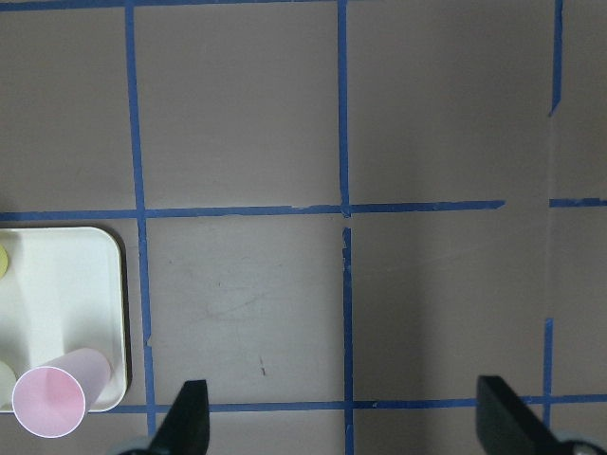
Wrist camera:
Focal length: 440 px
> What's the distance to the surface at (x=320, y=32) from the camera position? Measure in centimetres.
~49.7 centimetres
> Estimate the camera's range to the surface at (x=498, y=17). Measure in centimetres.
~49.4 centimetres
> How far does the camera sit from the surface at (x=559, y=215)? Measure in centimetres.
~51.5 centimetres
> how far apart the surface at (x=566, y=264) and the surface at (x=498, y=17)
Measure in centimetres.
~29.7 centimetres
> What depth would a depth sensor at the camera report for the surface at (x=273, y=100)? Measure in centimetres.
~50.3 centimetres
